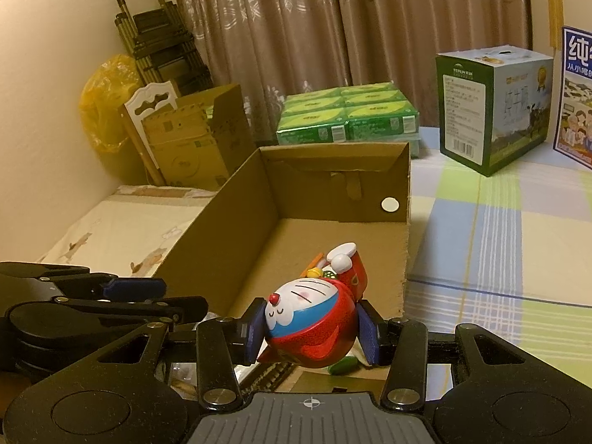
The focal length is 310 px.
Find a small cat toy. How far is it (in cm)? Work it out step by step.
Pixel: (310, 314)
Endpoints: (268, 297), (355, 309)
Span in pixels = sqrt((355 - 268)**2 + (309 - 297)**2) = 88 px
Physical span ~ 3.5 cm
Distance from the camera = focal length * physical span / span in pixels = 310 * 3.5 / 88 = 12.3 cm
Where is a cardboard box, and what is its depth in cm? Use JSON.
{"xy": [494, 93], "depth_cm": 39.4}
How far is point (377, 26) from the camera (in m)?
1.197
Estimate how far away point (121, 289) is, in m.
0.194
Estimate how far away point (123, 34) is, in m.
1.224
